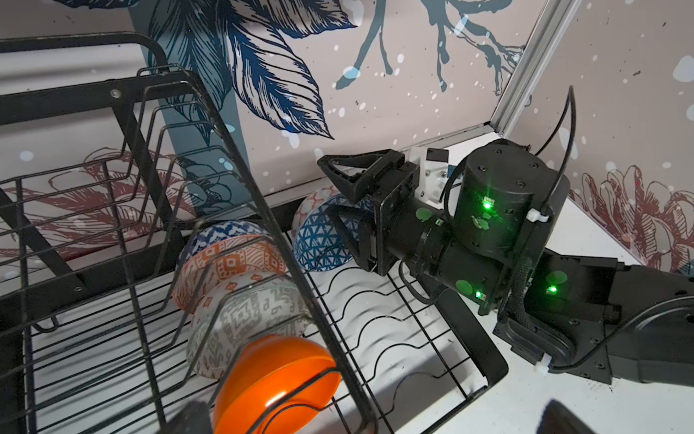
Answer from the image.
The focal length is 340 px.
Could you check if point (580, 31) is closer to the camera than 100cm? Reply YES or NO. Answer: YES
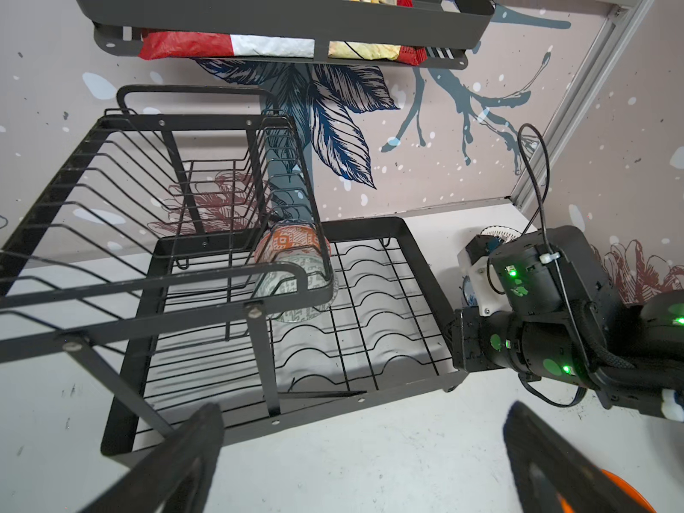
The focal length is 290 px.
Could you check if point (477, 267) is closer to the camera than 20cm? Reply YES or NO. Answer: NO
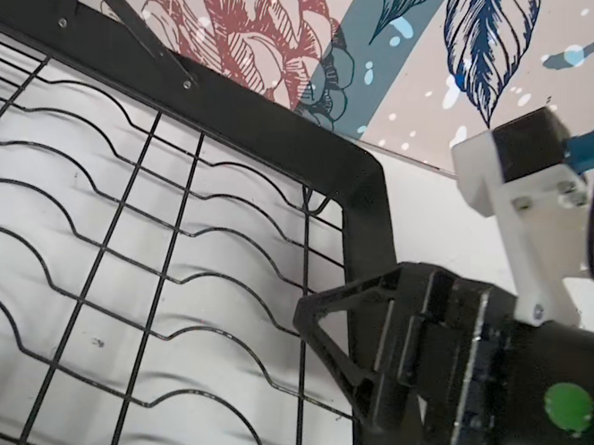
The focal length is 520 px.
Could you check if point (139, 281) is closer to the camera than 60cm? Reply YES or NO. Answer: YES
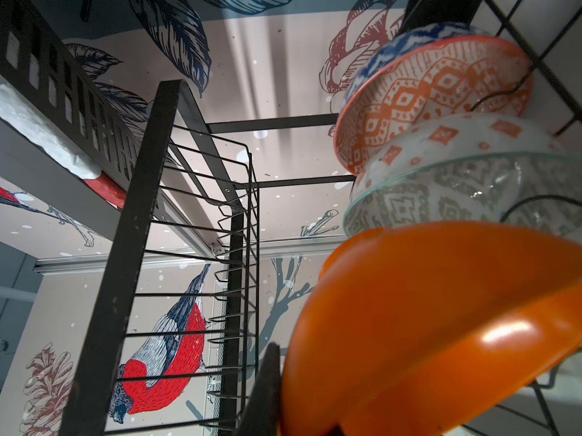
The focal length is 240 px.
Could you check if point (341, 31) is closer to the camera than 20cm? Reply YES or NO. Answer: NO
